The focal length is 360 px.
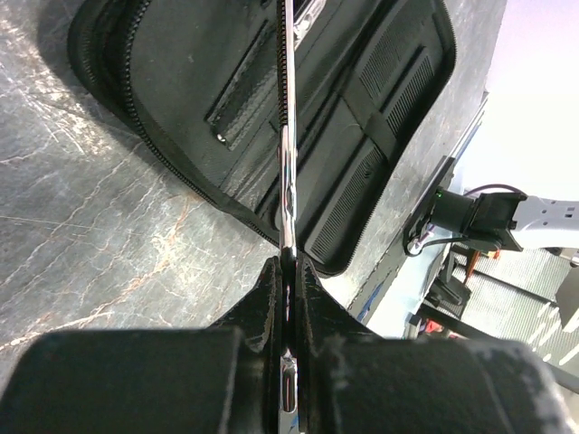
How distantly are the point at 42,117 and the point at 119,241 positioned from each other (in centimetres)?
5.7

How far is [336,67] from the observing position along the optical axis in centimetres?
21.2

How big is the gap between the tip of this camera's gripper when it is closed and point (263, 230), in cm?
5.3

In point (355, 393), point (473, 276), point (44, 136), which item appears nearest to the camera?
point (355, 393)

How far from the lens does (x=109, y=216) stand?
139 mm

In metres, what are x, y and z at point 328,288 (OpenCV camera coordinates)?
(0.035, 0.073, 0.369)

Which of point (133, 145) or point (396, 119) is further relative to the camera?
point (396, 119)

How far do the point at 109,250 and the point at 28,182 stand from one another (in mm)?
42

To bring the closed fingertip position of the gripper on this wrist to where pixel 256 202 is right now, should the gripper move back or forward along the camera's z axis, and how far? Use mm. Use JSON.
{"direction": "forward", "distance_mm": 47}

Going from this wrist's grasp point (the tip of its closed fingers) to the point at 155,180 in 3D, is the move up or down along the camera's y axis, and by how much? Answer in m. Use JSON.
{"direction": "up", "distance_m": 0.035}

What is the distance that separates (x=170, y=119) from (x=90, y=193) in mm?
40

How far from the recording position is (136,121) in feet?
0.393

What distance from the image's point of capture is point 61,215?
0.123m

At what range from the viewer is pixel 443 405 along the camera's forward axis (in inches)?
1.15

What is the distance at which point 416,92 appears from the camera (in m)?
0.270

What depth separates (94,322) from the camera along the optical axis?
0.150 metres

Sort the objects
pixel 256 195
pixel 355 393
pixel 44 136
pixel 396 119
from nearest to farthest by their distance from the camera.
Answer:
1. pixel 355 393
2. pixel 44 136
3. pixel 256 195
4. pixel 396 119

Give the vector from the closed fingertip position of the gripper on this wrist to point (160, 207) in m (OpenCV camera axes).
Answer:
(-0.058, -0.023, 0.008)

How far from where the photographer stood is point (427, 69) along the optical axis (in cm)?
27.1

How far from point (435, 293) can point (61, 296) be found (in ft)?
13.583

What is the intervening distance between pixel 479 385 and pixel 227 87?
0.147 m

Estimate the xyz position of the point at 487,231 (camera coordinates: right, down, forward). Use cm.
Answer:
(28.9, 1.9, 52.9)

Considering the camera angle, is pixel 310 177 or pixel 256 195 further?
pixel 310 177

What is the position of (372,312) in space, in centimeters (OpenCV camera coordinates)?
(12.1, 14.7, 55.3)

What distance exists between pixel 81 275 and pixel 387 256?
44.1 centimetres

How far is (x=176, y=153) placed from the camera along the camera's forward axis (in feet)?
0.460

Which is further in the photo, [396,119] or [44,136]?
[396,119]
